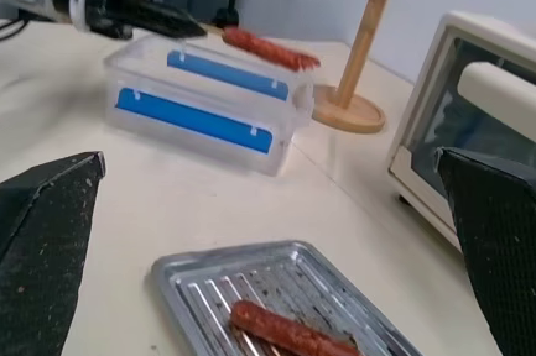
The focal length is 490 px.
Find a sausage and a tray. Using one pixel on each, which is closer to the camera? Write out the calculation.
Sausage: pixel (269, 48), depth ≈ 45.0 cm
Tray: pixel (193, 301), depth ≈ 30.2 cm
Comparison: 30.2 < 45.0
Closer to the camera: tray
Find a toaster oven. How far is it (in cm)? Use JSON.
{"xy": [529, 117], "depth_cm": 31.6}
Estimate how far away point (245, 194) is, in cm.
44.1
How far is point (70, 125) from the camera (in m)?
0.464
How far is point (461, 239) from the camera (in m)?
0.092
